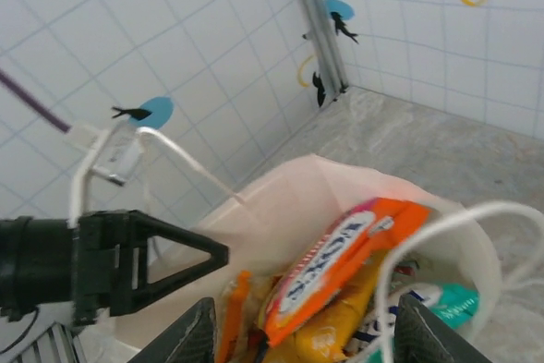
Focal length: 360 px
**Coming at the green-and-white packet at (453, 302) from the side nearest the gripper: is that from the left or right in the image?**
left

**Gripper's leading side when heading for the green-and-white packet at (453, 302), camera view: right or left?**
right

